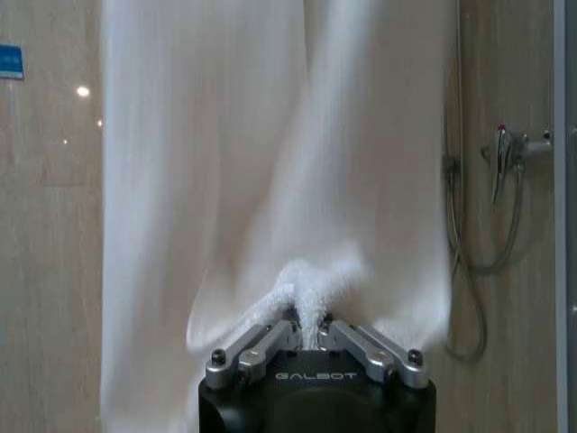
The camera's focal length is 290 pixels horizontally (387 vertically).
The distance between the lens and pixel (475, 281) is 801 millimetres.
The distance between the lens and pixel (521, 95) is 690 millimetres.
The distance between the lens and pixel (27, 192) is 754 millimetres.
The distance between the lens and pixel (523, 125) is 683 millimetres.
